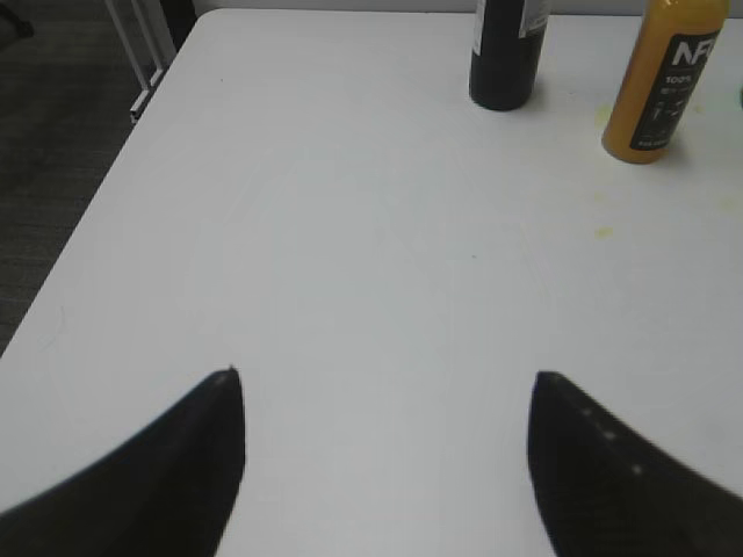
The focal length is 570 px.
What translation, sideways and vertical only, points the jaws at the bottle at (x=677, y=37), in mm? Return JSON. Positive means right and up.
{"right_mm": 203, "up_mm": 76}
Teleop check — nudging the hand 400 millimeters forward, would it still be short of the bottle at (x=677, y=37)? Return JSON.
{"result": false}
